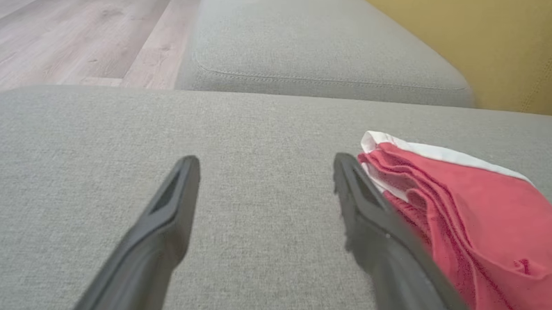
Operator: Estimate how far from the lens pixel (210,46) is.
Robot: 24.0 inches.
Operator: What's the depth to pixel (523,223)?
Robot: 8.0 inches.
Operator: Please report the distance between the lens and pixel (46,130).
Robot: 12.1 inches.
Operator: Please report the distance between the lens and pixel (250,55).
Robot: 23.0 inches.
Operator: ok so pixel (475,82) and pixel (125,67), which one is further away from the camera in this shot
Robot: Pixel (125,67).
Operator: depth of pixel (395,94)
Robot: 23.7 inches.
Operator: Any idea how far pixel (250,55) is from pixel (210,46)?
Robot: 3.3 inches.
